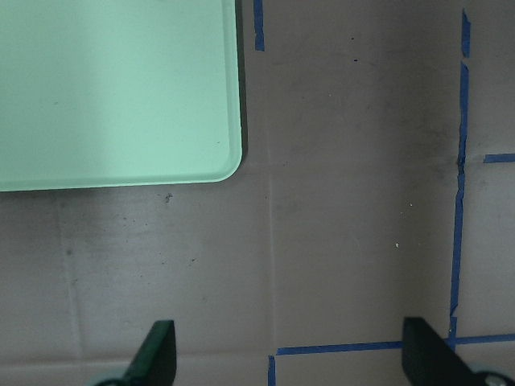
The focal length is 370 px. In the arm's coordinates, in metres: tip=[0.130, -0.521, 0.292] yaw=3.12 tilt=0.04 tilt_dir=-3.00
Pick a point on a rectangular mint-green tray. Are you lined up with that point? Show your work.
Rectangular mint-green tray: at (121, 90)
Where the gripper would land: (262, 218)
Offset right in the image ≈ -0.156 m
Offset up in the image ≈ 0.152 m
Image right, in the arm's axes = (cos(yaw), sin(yaw)) = (cos(3.12), sin(3.12)) = (-1.000, 0.022)
Image up, in the arm's axes = (-sin(yaw), cos(yaw)) = (-0.022, -1.000)
Move = offset right · image right + offset up · image up = -0.156 · (-1.000, 0.022) + 0.152 · (-0.022, -1.000) = (0.153, -0.155) m
New position = tip + move = (0.130, -0.521) + (0.153, -0.155) = (0.283, -0.676) m
Distance to move = √(0.153² + (-0.155)²) = 0.218 m
Lined up (within 0.02 m)? 0.218 ≥ 0.02, so no
